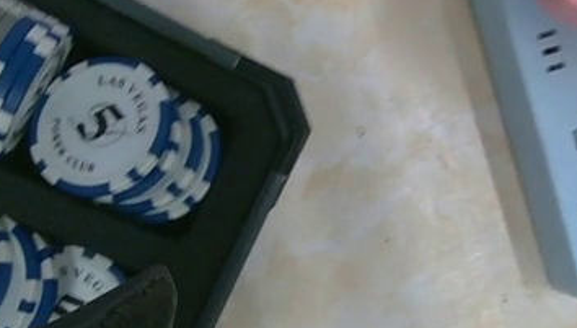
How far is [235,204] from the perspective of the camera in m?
0.204

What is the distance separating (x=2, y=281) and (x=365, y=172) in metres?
0.132

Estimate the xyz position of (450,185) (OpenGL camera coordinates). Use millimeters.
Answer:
(65, -9, -276)

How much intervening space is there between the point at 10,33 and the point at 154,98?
0.123 ft

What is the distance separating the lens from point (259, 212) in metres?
0.205

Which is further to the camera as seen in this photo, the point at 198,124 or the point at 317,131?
the point at 317,131

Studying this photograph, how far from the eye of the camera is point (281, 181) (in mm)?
206

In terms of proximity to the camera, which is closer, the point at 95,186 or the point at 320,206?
the point at 95,186

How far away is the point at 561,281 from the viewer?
0.889ft

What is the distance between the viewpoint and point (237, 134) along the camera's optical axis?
207 millimetres

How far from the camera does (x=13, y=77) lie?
0.181m

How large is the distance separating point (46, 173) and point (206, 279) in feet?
0.167

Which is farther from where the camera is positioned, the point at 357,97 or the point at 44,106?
the point at 357,97

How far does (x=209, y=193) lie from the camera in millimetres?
204

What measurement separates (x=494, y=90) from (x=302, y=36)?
3.18 inches

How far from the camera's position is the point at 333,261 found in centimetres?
26.7

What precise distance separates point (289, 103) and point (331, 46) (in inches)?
2.67

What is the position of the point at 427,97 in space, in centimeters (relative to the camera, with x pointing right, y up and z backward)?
(5.6, 2.6, -27.5)

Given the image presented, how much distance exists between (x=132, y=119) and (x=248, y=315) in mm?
96

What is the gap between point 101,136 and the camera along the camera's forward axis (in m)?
0.199

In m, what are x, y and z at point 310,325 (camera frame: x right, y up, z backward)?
(0.009, -0.061, -0.265)
